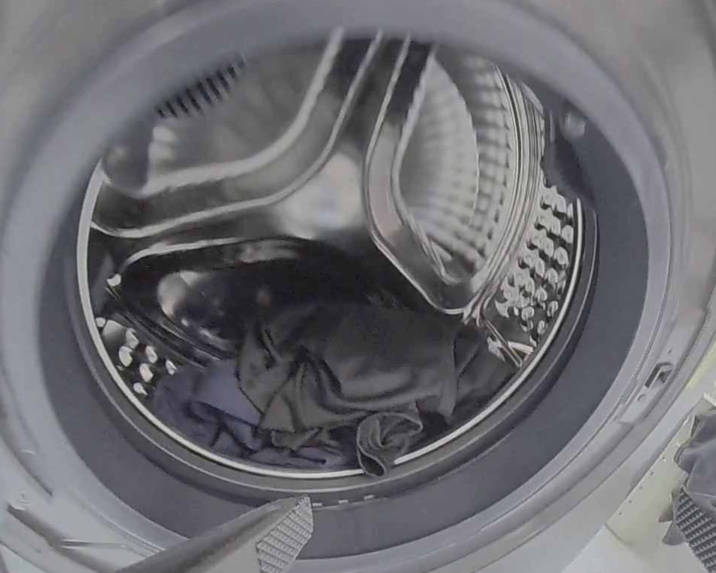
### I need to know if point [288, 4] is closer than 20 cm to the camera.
yes

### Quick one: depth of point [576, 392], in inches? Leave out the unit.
9.0

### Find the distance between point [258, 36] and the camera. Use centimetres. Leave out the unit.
9.0

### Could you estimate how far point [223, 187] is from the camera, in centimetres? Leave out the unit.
38.6

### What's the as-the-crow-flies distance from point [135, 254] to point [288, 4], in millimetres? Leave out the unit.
392

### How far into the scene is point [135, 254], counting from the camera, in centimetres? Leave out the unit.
41.1

